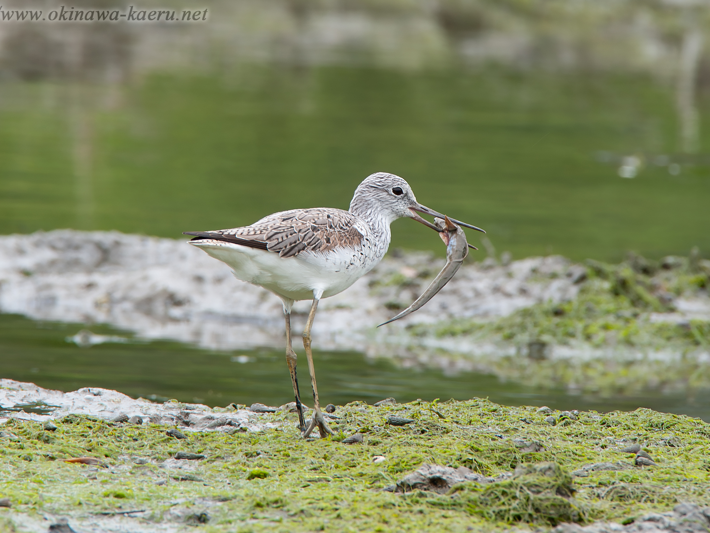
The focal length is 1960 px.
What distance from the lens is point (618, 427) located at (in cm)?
1307

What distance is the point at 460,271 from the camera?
74.6 ft

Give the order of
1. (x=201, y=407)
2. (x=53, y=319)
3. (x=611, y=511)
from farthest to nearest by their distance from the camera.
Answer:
(x=53, y=319), (x=201, y=407), (x=611, y=511)

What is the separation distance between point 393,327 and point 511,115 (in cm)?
3336

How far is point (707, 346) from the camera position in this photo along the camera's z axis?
1972 centimetres

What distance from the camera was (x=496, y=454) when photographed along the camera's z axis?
11.1 m

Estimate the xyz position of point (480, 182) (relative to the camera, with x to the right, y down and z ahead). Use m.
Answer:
(2.28, -1.52, 35.70)

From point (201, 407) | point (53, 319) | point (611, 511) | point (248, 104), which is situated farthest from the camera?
point (248, 104)

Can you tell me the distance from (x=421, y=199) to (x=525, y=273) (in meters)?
8.94

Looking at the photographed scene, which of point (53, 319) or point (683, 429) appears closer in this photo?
point (683, 429)

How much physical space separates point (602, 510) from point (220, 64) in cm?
6296

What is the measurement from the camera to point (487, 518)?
936 cm

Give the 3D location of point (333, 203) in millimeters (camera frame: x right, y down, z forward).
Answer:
(-343, -994, 30889)

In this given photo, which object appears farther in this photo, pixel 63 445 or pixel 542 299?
pixel 542 299

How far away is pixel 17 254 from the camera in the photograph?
23712mm

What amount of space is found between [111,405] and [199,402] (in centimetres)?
152

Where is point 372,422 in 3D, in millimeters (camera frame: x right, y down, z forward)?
(116, 1022, 12876)

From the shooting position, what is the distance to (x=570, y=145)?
151ft

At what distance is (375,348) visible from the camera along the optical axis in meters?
19.8

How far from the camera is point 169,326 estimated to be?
2074 centimetres

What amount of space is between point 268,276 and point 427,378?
551cm

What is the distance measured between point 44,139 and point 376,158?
7.77 meters
